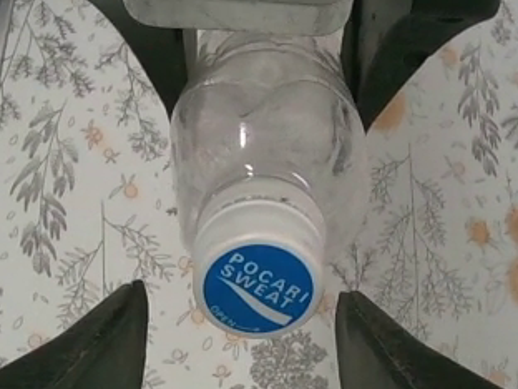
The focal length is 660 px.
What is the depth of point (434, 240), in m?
0.457
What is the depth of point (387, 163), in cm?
46.3
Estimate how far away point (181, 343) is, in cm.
39.7
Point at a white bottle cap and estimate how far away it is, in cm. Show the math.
Pixel: (263, 231)
Edge pixels: (259, 178), (259, 336)
Size in pixels = 336 - 178 = 158 px
Actual size ≈ 3.7 cm
Distance = focal length × actual size / size in pixels = 660 × 3.7 / 158 = 15.5 cm
